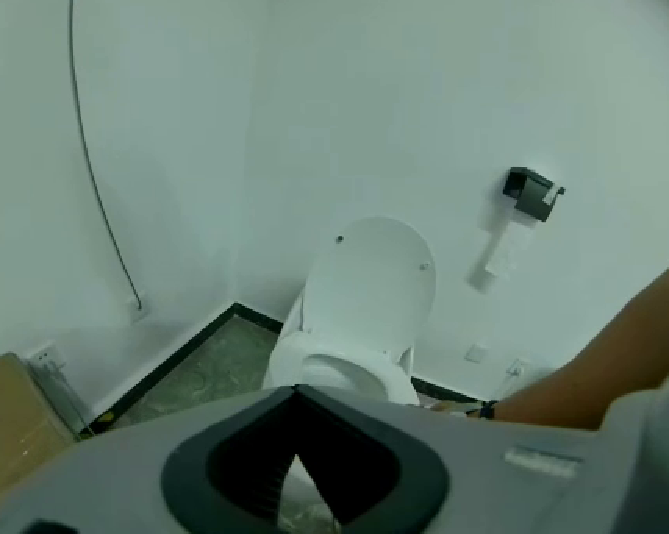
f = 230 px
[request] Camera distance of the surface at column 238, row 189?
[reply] Approx. 0.95 m.
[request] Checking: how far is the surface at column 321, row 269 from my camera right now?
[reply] Approx. 0.68 m.
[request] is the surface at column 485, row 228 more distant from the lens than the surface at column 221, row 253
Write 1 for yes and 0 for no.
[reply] 0
